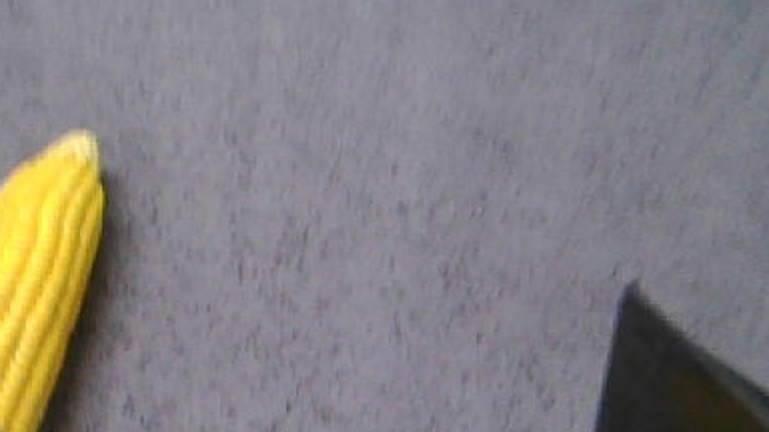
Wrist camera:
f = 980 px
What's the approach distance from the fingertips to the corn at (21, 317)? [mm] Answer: ~174 millimetres
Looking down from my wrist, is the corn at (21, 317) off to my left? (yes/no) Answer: yes
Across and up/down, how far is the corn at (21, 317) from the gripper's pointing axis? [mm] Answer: left by 78 millimetres and down by 94 millimetres
